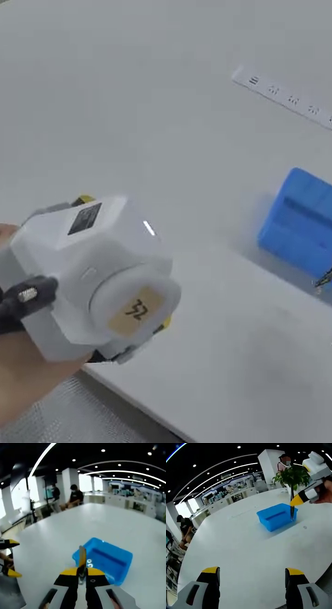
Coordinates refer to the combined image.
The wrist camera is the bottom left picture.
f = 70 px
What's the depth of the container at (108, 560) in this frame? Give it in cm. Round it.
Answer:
24 cm.
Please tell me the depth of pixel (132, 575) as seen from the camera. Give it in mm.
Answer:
165 mm.
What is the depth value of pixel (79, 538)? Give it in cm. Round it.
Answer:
37 cm.
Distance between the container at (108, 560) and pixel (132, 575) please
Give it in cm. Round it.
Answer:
11 cm.
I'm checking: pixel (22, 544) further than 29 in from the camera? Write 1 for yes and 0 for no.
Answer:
0
